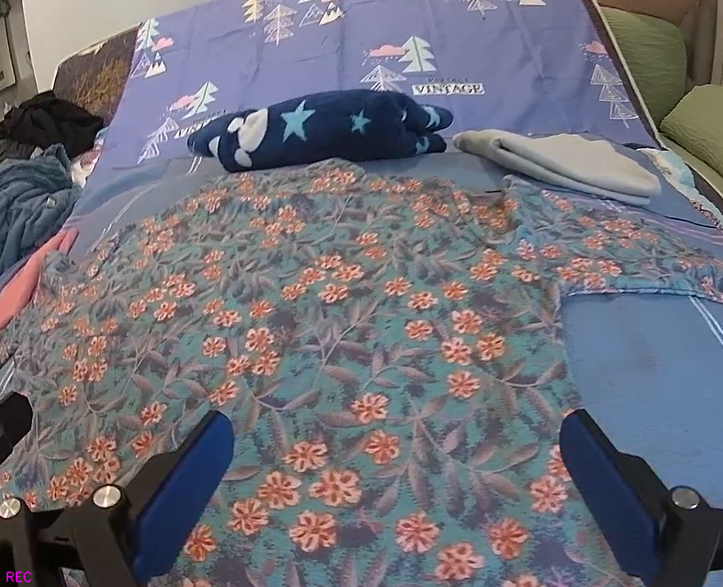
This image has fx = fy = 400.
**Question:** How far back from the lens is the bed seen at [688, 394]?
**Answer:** 18.0 cm

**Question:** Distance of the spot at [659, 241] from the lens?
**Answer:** 31.7 cm

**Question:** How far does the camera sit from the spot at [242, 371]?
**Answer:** 23.3 cm

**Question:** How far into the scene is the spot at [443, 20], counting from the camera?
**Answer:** 90.5 cm

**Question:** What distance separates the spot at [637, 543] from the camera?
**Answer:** 5.5 cm

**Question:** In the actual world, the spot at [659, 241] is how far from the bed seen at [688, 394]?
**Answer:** 20.2 cm

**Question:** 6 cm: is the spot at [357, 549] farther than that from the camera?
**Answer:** Yes

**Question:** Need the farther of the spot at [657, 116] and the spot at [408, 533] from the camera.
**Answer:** The spot at [657, 116]

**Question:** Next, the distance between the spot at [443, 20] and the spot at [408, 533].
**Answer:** 115.8 cm

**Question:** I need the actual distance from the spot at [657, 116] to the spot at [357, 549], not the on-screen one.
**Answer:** 135.1 cm

